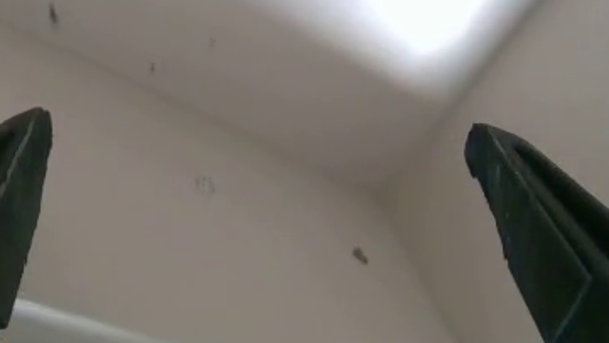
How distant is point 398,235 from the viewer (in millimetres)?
270

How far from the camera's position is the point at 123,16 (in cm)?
22.0

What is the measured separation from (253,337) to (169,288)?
0.092ft

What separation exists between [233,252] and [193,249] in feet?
0.053

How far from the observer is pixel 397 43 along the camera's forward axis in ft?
0.867

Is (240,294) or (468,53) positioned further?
(468,53)

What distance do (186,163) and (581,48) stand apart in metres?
0.161

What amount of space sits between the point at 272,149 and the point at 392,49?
7.3cm

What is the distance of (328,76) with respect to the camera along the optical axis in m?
0.264

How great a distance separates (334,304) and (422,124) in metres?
0.120

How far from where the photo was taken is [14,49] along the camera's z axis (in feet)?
0.642

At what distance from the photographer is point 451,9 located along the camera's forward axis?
262 millimetres

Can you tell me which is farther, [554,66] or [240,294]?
[554,66]

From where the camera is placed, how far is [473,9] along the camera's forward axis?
263 millimetres

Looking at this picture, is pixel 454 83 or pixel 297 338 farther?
pixel 454 83

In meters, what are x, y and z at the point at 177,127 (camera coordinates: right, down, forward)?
(-0.053, -0.019, 0.226)

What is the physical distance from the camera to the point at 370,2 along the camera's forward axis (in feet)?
0.828

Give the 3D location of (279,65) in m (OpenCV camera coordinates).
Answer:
(-0.012, -0.049, 0.254)

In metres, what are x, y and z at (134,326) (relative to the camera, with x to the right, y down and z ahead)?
(-0.043, 0.039, 0.135)

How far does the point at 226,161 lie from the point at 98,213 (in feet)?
0.258

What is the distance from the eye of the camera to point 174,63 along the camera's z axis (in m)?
0.236
